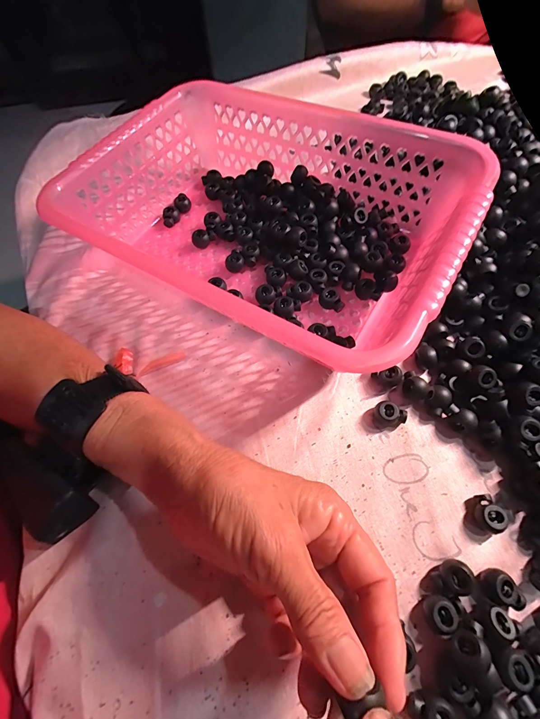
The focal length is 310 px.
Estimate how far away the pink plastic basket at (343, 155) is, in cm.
27.4
